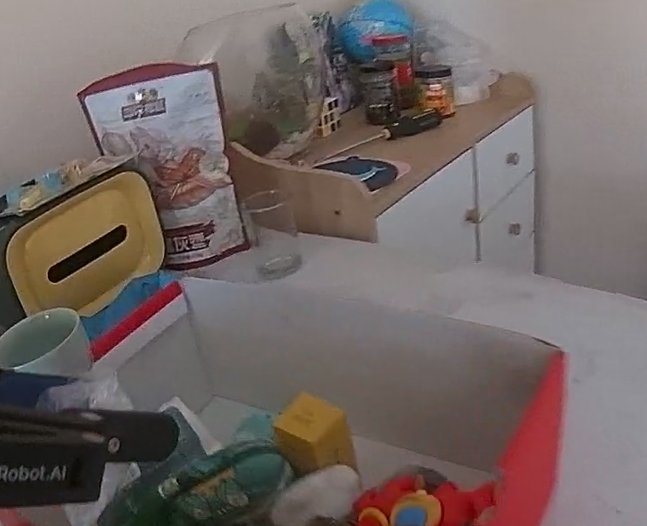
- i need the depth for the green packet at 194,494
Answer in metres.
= 0.328
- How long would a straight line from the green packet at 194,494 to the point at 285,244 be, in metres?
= 0.364
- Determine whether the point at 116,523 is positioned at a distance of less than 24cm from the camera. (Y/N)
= N
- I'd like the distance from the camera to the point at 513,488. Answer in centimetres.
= 25.7
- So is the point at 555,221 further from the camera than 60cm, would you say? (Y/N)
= Y
